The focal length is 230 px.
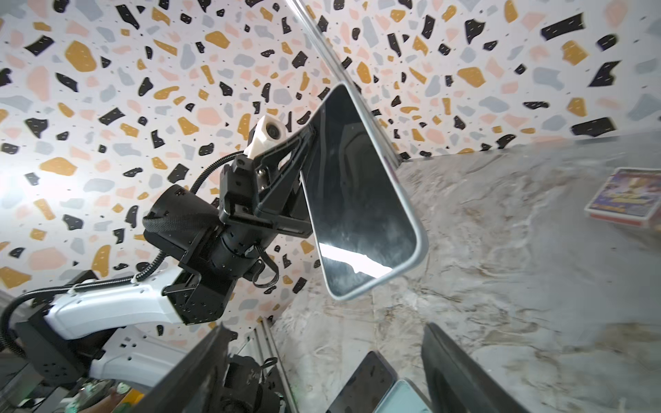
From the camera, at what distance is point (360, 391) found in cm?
39.2

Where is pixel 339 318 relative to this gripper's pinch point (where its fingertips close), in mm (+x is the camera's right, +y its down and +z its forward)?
(34, 202, 452)

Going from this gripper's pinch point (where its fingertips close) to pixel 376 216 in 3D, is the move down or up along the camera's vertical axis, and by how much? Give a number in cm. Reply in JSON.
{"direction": "up", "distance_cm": 4.4}

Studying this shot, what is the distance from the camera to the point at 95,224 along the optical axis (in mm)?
588

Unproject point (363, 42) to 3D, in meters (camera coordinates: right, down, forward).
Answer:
(0.110, -0.440, 0.676)

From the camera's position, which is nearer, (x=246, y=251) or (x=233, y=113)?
(x=246, y=251)

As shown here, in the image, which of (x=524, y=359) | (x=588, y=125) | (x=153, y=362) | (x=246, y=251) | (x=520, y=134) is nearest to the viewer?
(x=246, y=251)

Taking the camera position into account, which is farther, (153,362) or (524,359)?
(153,362)

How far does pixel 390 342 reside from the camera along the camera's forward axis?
0.424m

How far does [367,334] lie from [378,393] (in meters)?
0.103

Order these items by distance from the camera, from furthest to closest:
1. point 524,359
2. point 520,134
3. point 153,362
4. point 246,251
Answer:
point 520,134 > point 153,362 > point 524,359 > point 246,251

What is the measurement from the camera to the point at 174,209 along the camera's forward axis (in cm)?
25.1

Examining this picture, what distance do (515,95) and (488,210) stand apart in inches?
9.75

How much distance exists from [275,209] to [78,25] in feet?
2.526

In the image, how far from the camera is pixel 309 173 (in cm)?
20.4

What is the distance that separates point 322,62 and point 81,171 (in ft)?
2.416

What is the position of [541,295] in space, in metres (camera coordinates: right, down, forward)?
(0.303, 0.120, 0.326)

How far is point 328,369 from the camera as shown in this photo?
0.470m

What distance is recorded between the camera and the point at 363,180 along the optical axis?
153 mm

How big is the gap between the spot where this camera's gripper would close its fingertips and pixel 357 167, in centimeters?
10.1

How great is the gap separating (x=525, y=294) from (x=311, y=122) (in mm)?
383

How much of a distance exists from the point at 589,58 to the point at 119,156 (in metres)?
1.012

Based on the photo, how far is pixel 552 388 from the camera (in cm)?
26.2

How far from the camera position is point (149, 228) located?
24.7 centimetres

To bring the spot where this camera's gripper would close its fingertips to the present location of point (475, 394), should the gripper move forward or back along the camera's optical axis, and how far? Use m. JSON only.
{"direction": "back", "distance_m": 0.032}

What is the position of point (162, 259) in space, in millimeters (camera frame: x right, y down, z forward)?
(-209, 66, 296)

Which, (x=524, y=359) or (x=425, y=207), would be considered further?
(x=425, y=207)
